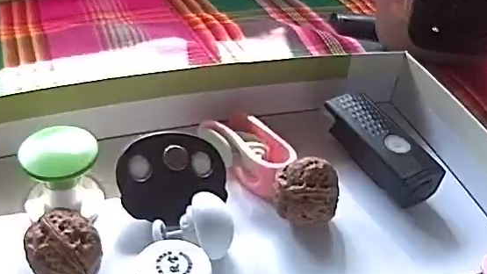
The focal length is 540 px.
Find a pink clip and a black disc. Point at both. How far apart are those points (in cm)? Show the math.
Pink clip: pixel (254, 152), depth: about 23.8 cm
Black disc: pixel (168, 169), depth: about 22.0 cm
Gap across the image: about 3.7 cm
Depth gap = 23.8 - 22.0 = 1.8 cm
Distance = sqrt(gap across the image^2 + depth gap^2) = sqrt(3.7^2 + 1.8^2) = 4.1 cm
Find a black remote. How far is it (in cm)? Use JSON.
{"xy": [385, 147], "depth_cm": 24.3}
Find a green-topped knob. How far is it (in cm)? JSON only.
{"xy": [58, 155], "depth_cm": 20.4}
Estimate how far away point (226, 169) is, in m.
0.253
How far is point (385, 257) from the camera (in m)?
0.225
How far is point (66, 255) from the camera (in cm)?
18.3
